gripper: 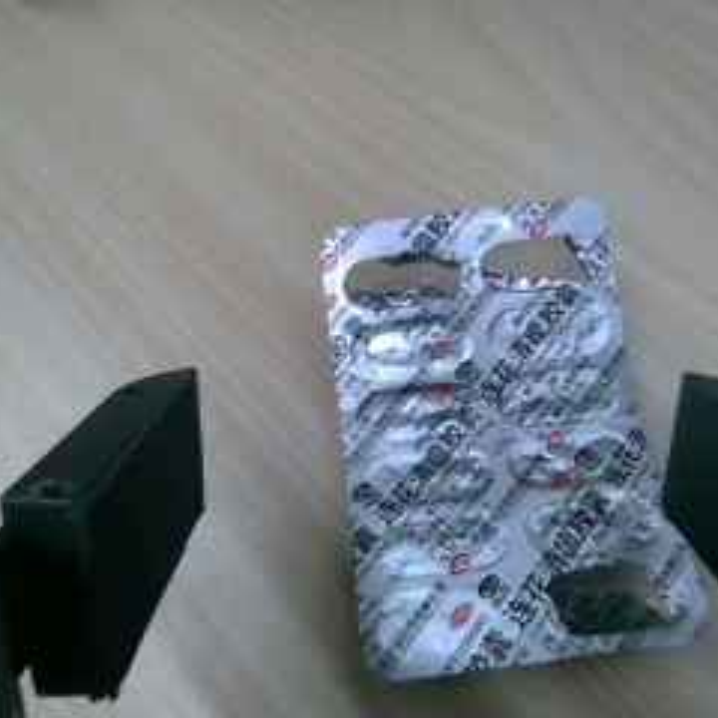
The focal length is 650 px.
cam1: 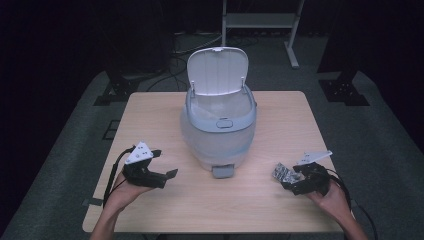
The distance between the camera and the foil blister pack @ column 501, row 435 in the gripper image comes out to 12.3 centimeters.
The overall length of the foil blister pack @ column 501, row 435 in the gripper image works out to 8.3 centimeters.
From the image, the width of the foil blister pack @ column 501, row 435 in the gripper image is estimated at 5.7 centimeters.
